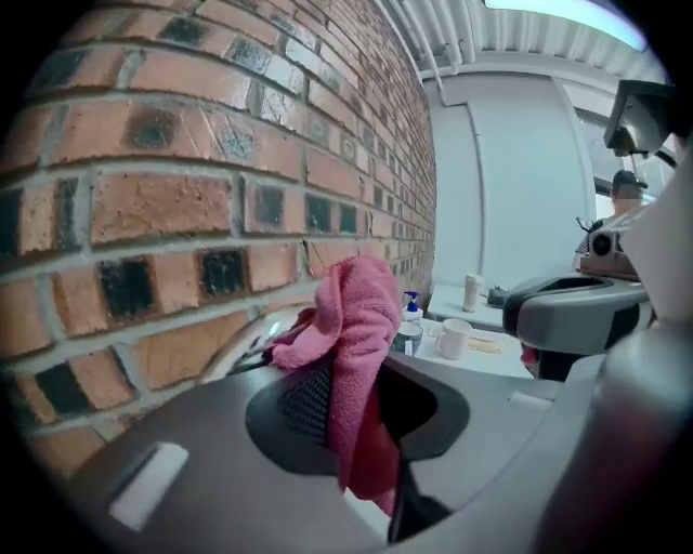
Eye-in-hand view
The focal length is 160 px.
From this vantage point, how far off is the faucet located at [255, 341]? Reply in plain English.

About 8.5 cm.

What distance is the surface at [358, 215] from the camera at? Reply in plain English.

It's 28.1 cm away.

Checking: how far is the faucet located at [255, 341] from the surface at [352, 158]? Reply in plain English.

Close to 29.0 cm.

In this picture, how far from the camera is the surface at [447, 141]? Reply in plain English.

That's 98.4 cm.

